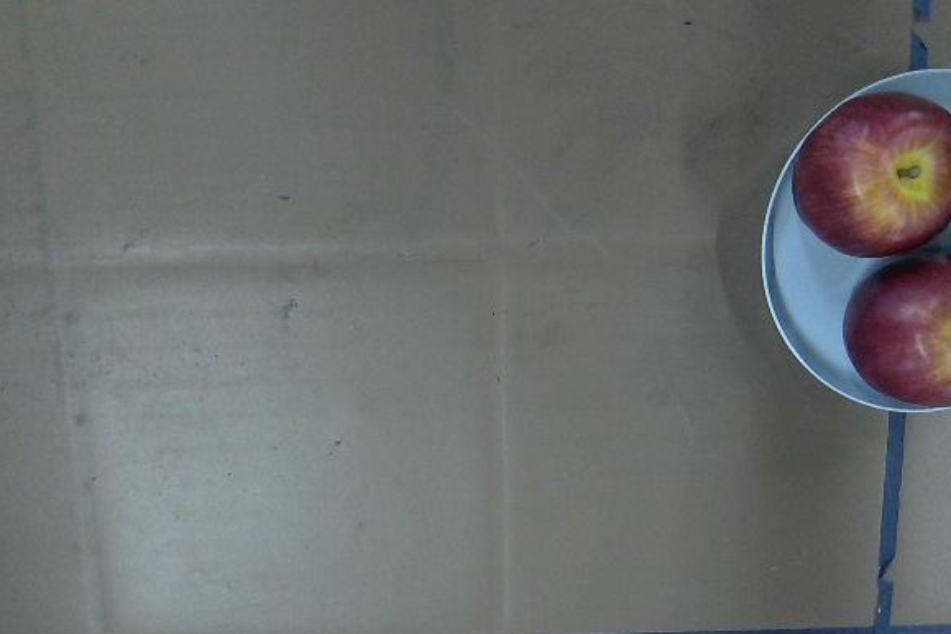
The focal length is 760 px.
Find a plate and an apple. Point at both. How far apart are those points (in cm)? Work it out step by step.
Plate: pixel (810, 280), depth ≈ 42.4 cm
Apple: pixel (884, 168), depth ≈ 35.4 cm
Offset across the image ≈ 4.2 cm
Depth offset = 42.4 − 35.4 = 7.0 cm
Total distance = √(offset across the image² + depth offset²) = √(4.2² + 7.0²) = 8.2 cm
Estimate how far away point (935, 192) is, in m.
0.36
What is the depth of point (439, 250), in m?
0.43
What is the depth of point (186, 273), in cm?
42.6
